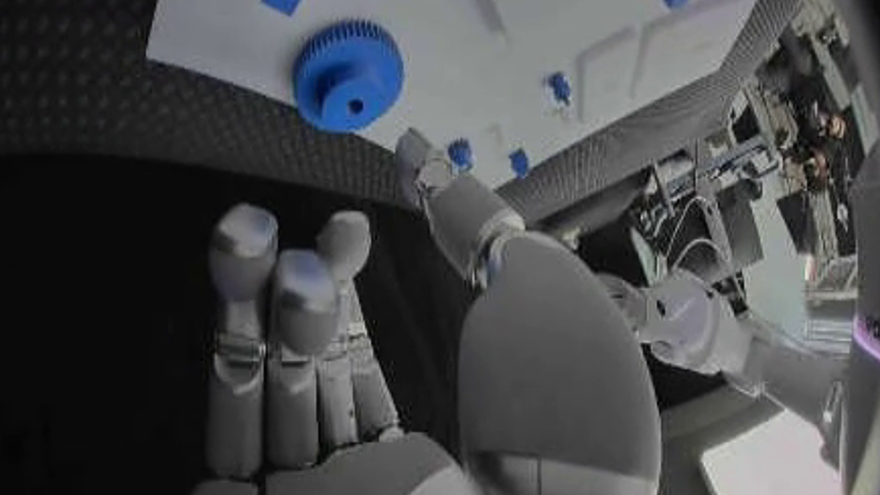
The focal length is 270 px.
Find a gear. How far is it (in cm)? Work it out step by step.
Position in the image: (349, 74)
Edges: (347, 23), (347, 132)
Apparent size = 132 - 23 = 109 px
Physical size ≈ 4.9 cm
Depth = focal length · physical size / apparent size = 270 · 4.9 / 109 = 12.1 cm
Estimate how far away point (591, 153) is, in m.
0.357
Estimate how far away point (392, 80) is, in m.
0.130
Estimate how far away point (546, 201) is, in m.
0.557
